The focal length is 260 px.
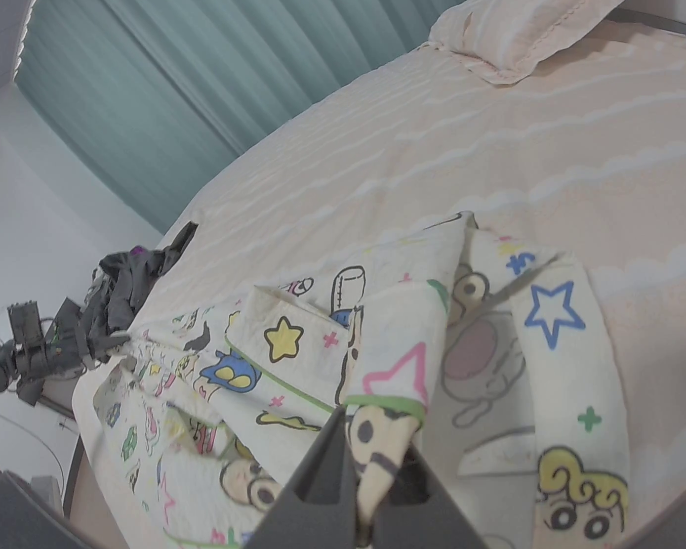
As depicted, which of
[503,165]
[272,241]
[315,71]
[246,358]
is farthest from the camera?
[315,71]

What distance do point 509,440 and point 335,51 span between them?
1.593 metres

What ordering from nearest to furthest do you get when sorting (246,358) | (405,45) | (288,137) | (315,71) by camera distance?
(246,358), (288,137), (405,45), (315,71)

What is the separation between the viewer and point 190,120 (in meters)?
1.439

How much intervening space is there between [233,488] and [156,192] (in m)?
2.616

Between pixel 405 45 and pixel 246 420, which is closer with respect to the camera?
pixel 246 420

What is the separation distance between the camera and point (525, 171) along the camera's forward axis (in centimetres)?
14.5

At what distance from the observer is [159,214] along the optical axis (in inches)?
84.99

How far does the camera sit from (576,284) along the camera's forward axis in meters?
0.075

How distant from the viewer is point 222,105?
1357 mm

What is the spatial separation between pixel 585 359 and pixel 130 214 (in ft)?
10.151

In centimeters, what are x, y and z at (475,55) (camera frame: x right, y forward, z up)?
(21.8, 31.1, 37.0)

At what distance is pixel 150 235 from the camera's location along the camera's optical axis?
2.259 meters

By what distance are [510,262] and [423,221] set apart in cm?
8.8

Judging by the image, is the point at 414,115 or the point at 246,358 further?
the point at 414,115

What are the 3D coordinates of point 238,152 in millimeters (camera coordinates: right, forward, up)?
(-732, 1610, 840)

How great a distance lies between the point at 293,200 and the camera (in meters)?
0.340

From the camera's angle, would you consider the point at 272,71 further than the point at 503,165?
Yes

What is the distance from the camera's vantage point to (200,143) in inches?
61.85

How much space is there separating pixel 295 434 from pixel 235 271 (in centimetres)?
25.0

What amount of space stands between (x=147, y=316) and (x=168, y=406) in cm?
39.0

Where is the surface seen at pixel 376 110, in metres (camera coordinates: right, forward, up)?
(0.058, 0.415, 0.300)

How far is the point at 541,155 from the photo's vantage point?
145 mm
